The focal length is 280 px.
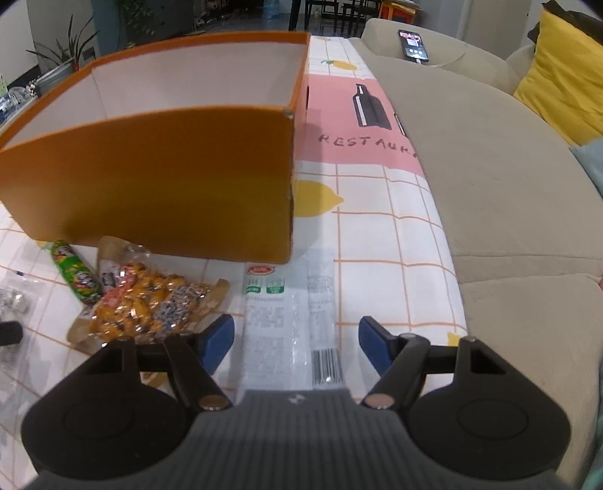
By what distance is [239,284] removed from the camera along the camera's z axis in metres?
0.19

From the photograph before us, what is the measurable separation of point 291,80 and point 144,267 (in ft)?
0.80

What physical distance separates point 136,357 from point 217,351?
0.04m

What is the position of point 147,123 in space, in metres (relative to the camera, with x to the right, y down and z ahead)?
(-0.070, -0.061, 0.108)

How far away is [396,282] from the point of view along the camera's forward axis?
0.634ft

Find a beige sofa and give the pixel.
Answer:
(509, 189)

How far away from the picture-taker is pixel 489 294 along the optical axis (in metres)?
0.20

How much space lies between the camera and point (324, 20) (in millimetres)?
3081

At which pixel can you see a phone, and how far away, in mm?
(413, 45), 612 mm

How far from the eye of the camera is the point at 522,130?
0.40m

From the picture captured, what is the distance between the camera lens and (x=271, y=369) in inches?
5.46

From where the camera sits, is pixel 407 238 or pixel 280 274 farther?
pixel 407 238

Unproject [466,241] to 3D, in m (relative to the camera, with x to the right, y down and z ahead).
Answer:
(0.160, -0.013, 0.235)

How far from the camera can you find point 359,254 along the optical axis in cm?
20.6

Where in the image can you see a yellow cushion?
(565, 83)

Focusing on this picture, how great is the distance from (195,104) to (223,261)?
229mm

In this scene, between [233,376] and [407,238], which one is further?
[407,238]

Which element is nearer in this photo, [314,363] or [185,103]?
[314,363]

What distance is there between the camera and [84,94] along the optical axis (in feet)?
0.79
